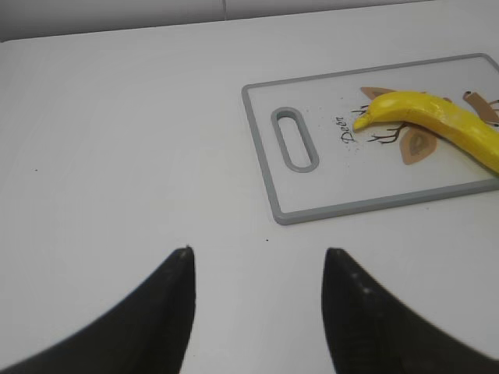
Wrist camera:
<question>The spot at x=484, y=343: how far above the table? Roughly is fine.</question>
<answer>0 in.</answer>
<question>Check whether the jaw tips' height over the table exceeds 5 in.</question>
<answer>Yep.</answer>
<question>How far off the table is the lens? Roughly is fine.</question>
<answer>13 in.</answer>
